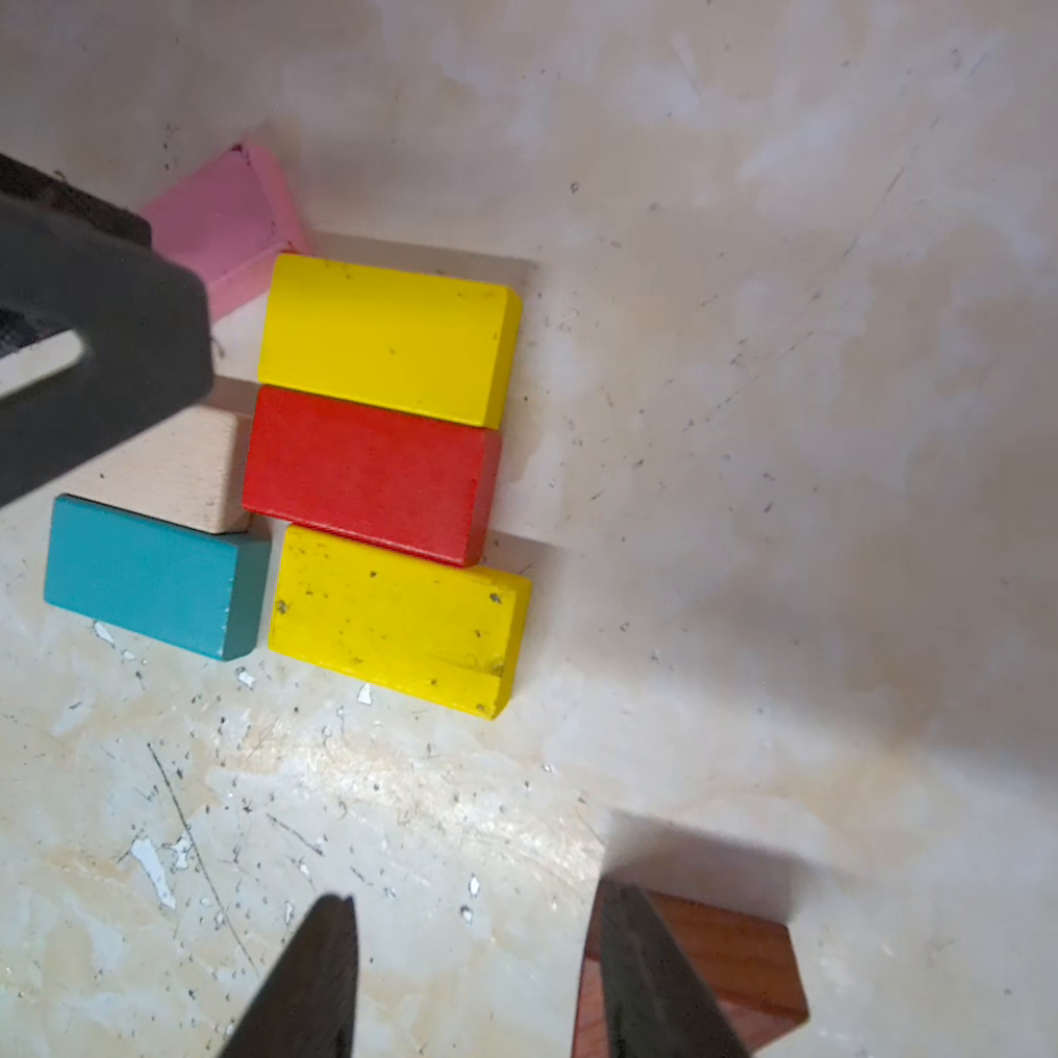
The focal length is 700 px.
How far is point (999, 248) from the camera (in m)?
0.14
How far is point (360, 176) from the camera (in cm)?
18.3
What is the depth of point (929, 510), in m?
0.15
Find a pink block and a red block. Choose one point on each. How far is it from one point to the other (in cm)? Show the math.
Pink block: pixel (225, 218), depth: about 17.9 cm
Red block: pixel (385, 478), depth: about 16.7 cm
Gap across the image: about 7.5 cm
Depth gap = 17.9 - 16.7 = 1.2 cm
Straight-line distance = sqrt(gap across the image^2 + depth gap^2) = sqrt(7.5^2 + 1.2^2) = 7.6 cm
